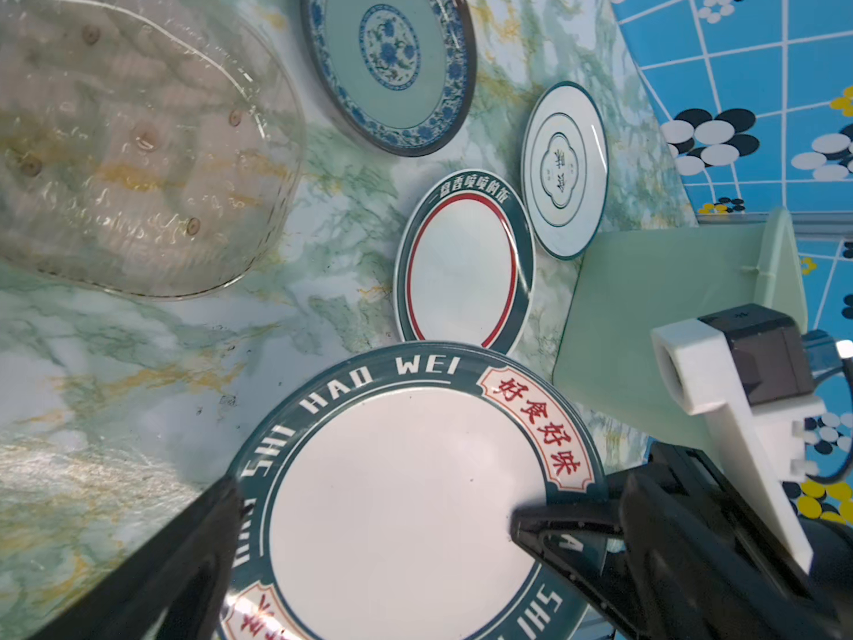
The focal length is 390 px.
Considering the blue-patterned plate seen at x=385, y=6 and the pale green plastic bin seen at x=655, y=277, the object closer to the gripper's fingertips is the blue-patterned plate.
Vertical direction in the photo, the small white plate seen at x=566, y=165 to the blue-patterned plate seen at x=385, y=6: up.
As viewed by the camera, the gripper fingers sit, relative to the small white plate seen at x=566, y=165, on the left.
the depth move for the small white plate seen at x=566, y=165 to reach the blue-patterned plate seen at x=385, y=6, relative to the camera, is closer
